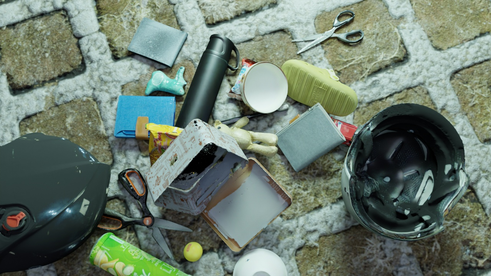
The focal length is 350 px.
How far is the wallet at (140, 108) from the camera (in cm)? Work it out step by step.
Edges: (116, 116), (174, 115)
Real size parallel to the image plane ≈ 13.5 cm
Apparent size = √((174 - 116)² + (116 - 115)²) = 58 px
Depth = focal length × real size / apparent size = 350 × 13.5 / 58 = 81.5 cm
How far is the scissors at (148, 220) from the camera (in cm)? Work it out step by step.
Edges: (97, 226), (173, 258)
Real size parallel to the image plane ≈ 18.2 cm
Apparent size = √((173 - 97)² + (258 - 226)²) = 82 px
Depth = focal length × real size / apparent size = 350 × 18.2 / 82 = 77.7 cm
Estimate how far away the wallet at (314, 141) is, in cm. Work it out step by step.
Edges: (283, 154), (333, 121)
Real size parallel to the image plane ≈ 13.3 cm
Apparent size = √((333 - 283)² + (154 - 121)²) = 60 px
Depth = focal length × real size / apparent size = 350 × 13.3 / 60 = 77.6 cm
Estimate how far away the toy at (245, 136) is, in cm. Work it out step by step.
Edges: (217, 119), (275, 154)
Real size parallel to the image plane ≈ 15.1 cm
Apparent size = √((275 - 217)² + (154 - 119)²) = 68 px
Depth = focal length × real size / apparent size = 350 × 15.1 / 68 = 77.7 cm
